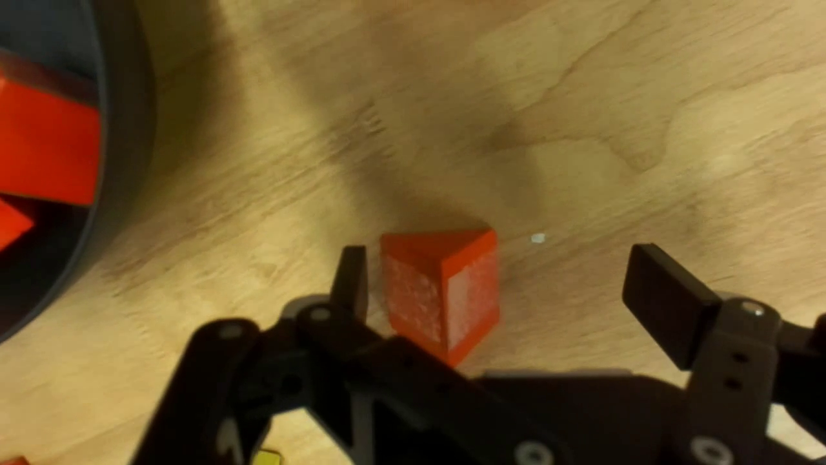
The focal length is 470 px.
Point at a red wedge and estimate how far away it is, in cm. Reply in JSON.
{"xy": [442, 290], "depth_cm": 16.6}
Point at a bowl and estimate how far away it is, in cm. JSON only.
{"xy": [126, 130], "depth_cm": 14.3}
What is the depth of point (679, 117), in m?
0.18
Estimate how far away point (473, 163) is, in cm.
19.0
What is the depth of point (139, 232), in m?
0.20
